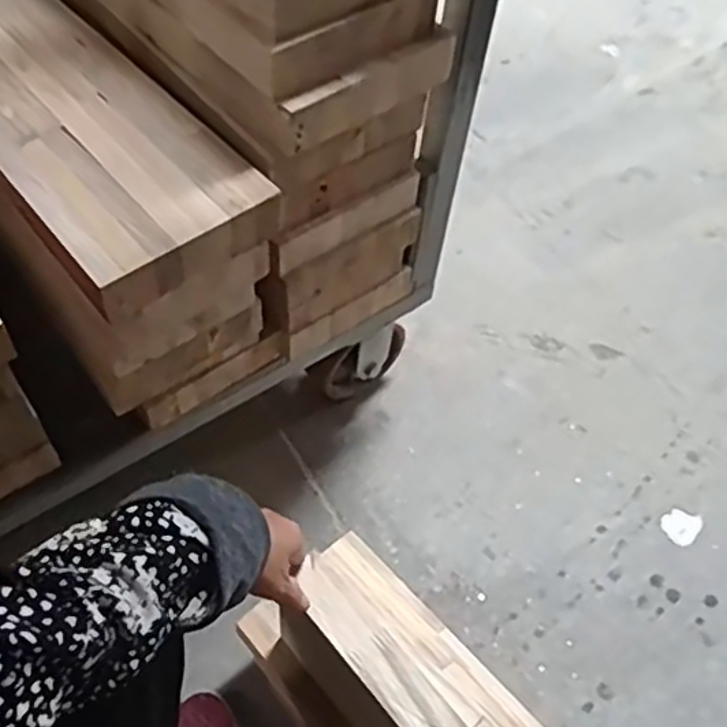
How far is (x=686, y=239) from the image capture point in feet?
4.057

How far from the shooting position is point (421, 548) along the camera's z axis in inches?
34.47

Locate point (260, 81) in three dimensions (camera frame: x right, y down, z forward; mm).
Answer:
(-75, -194, 542)

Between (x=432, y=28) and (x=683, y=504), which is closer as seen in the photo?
(x=432, y=28)

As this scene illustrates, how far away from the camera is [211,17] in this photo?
579mm

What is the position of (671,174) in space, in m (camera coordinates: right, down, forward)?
(0.483, -0.298, 1.344)

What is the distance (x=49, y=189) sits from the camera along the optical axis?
53.0 centimetres

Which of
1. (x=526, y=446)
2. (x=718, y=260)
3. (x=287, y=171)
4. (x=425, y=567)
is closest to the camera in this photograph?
(x=287, y=171)

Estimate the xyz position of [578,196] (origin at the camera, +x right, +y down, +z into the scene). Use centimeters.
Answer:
(32.4, -25.6, 128.0)

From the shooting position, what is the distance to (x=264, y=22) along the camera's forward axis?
20.69 inches

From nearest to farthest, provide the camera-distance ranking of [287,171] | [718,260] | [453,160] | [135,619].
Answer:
[135,619] < [287,171] < [453,160] < [718,260]

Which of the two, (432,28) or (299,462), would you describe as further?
(299,462)

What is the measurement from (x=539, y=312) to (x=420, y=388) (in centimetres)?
22.1

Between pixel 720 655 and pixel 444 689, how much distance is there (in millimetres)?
341

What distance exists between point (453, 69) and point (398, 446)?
0.455 metres

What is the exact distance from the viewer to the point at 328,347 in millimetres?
788

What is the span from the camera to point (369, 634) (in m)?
0.548

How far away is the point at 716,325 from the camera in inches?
44.14

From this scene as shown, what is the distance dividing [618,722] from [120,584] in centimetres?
61.2

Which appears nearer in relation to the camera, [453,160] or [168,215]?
[168,215]

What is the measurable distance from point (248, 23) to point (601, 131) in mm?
981

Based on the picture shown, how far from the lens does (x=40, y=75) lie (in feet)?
2.032

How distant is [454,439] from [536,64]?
83.4 centimetres
